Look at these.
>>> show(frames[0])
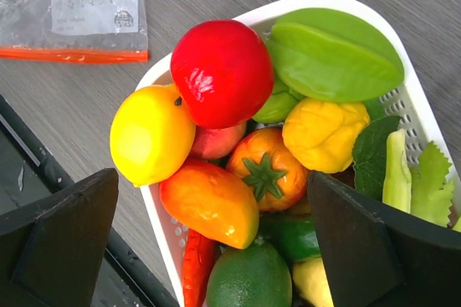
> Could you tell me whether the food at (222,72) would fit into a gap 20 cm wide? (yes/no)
yes
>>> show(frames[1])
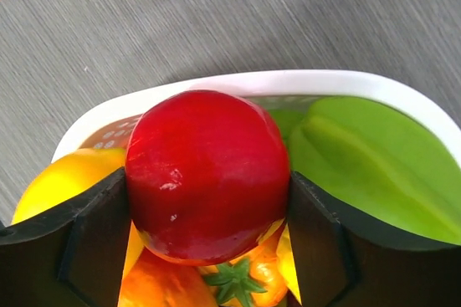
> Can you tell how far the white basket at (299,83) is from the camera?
15.8 cm
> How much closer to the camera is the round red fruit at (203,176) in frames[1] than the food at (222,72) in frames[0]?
9.6 cm
